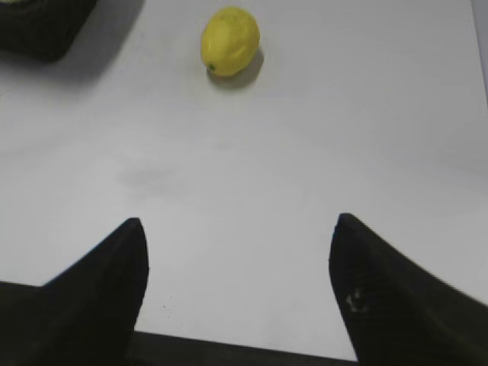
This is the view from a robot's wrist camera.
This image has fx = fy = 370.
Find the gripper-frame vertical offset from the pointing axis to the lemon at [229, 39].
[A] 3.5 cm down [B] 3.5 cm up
B
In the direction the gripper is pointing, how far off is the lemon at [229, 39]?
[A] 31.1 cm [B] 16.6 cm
A
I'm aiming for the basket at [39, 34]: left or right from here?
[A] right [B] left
B
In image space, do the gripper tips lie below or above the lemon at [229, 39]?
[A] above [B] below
B
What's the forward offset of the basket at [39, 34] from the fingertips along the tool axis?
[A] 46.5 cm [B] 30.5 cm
B
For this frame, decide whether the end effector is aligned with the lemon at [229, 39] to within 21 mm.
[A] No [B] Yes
A
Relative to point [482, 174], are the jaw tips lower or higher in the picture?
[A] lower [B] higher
A
